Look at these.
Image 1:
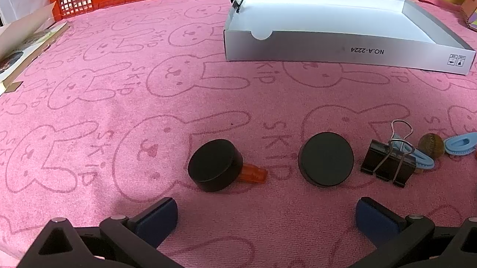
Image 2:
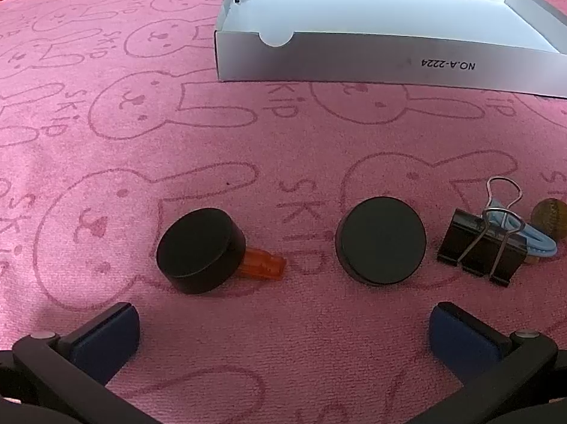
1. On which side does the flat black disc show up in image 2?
right
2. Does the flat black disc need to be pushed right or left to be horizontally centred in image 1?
left
